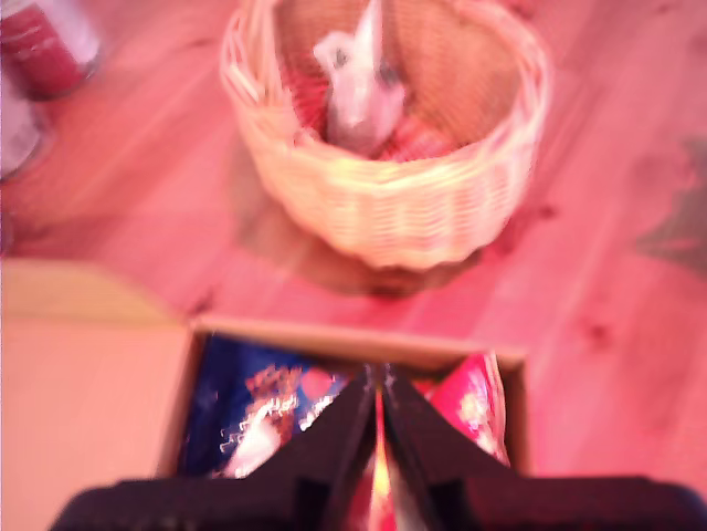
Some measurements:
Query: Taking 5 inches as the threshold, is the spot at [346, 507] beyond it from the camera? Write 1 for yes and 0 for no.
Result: 0
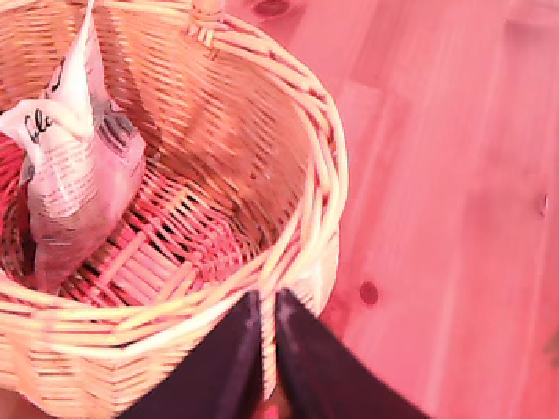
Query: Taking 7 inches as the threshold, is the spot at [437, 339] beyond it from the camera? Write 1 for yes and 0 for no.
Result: 1
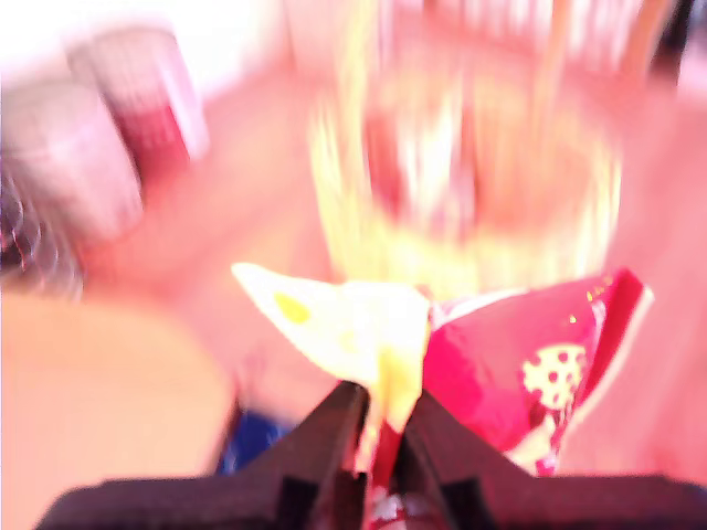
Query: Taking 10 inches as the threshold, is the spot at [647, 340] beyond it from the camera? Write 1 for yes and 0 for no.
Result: 1
